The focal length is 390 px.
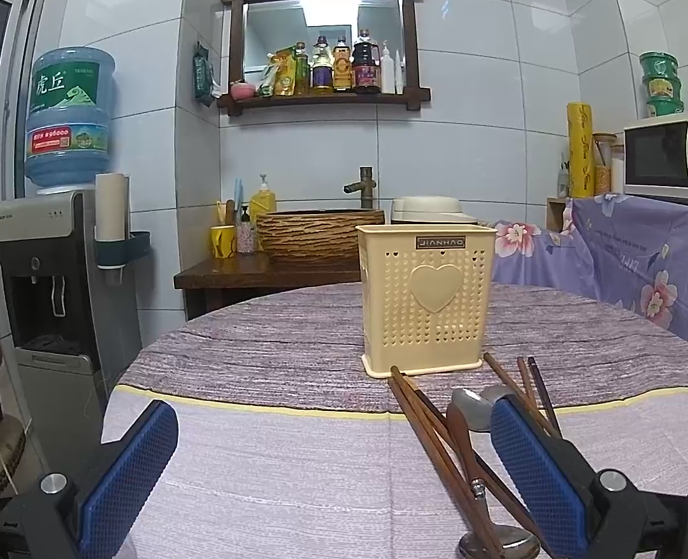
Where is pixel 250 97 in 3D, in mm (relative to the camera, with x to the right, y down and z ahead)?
(-328, -649, 1254)

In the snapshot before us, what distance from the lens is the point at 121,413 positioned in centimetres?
31.6

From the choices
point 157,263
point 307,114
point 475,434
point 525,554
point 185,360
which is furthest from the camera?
point 307,114

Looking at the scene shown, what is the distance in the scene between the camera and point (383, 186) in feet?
4.621

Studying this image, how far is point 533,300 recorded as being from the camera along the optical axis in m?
0.655

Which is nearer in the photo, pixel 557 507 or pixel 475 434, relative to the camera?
pixel 557 507

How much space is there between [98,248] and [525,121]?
153.3 cm

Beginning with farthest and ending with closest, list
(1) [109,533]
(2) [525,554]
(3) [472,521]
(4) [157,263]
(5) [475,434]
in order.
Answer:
(4) [157,263] → (5) [475,434] → (3) [472,521] → (2) [525,554] → (1) [109,533]

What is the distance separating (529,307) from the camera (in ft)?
2.047

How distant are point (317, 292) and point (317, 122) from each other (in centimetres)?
85.2

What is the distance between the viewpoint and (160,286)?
1.067 metres

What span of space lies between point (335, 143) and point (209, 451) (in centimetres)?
127.5

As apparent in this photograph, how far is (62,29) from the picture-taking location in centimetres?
88.1

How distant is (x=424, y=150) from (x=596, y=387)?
1.197m

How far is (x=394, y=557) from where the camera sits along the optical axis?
17.6cm

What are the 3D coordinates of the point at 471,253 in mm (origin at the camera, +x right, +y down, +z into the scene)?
(130, -27, 384)

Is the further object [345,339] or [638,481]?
[345,339]

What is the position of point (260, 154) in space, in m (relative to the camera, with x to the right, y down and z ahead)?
(-0.308, -0.467, 1.381)

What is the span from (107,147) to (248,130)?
1.869 ft

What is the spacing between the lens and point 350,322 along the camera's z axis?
0.586 m

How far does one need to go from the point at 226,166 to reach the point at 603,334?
4.360 ft

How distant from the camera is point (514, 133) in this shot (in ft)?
4.462

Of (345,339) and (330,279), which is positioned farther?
(330,279)
